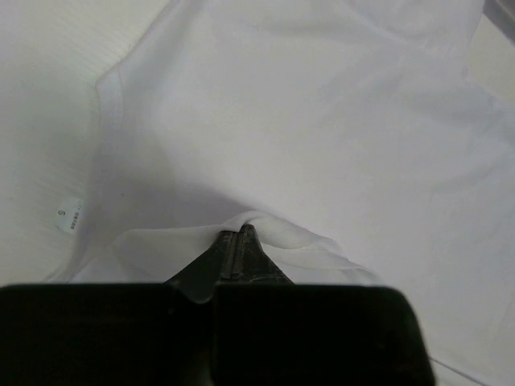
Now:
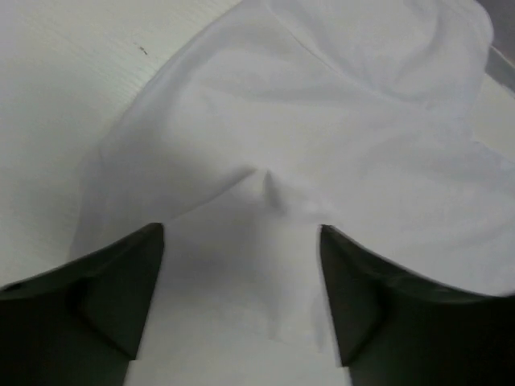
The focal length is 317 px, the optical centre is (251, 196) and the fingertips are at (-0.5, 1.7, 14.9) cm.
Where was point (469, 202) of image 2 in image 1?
[463, 142]
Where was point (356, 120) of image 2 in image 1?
[359, 56]
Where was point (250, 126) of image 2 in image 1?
[258, 61]
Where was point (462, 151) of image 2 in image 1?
[458, 91]
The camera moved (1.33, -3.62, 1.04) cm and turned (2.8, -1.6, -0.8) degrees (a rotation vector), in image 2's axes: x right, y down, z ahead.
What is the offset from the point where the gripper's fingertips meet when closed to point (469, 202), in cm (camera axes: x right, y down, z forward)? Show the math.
Match in image 1: (463, 142)
Lens distortion: small
With the camera's turn undone = (463, 142) rotated by (-2.8, 1.6, 0.8) degrees = (475, 160)
Disparity in y = 160 − 202 = -42 px
Pixels from centre = 160 − 196 = -36 px
Depth = (focal length × move down − pixels from centre × move ahead) ÷ disparity = (317 × (-3.62) − (-36) × 1.04) ÷ (-42) = (-1147.54 − (-37.44)) ÷ (-42) = -1110.1 ÷ (-42) = 26.4 cm
Right of the camera ≈ 18.4 cm
Down from the camera ≈ 0.5 cm
From the fingertips = (right, down, depth) − fingertips = (18.4, 0.5, 26.4) − (-0.5, 1.7, 14.9) = (18.9, -1.2, 11.5) cm
Between the fingers? no
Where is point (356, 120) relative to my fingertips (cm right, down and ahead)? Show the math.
Match in image 1: (359, 56)
Lens distortion: small
With the camera's turn undone = (359, 56) rotated by (-2.8, 1.6, 0.8) degrees = (369, 74)
Disparity in y = 74 − 120 = -46 px
Pixels from centre = 74 − 196 = -122 px
Depth = (focal length × move down − pixels from centre × move ahead) ÷ disparity = (317 × (-3.62) − (-122) × 1.04) ÷ (-46) = (-1147.54 − (-126.88)) ÷ (-46) = -1020.66 ÷ (-46) = 22.2 cm
Right of the camera = (x − centre x) × depth ÷ focal length = (356 − 251) × 22.2 ÷ 317 = 7.4 cm
Down from the camera = (y − centre y) × depth ÷ focal length = (120 − 196) × 22.2 ÷ 317 = -5.3 cm
From the fingertips = (right, down, depth) − fingertips = (7.4, -5.3, 22.2) − (-0.5, 1.7, 14.9) = (7.9, -7.0, 7.3) cm
Between the fingers? no
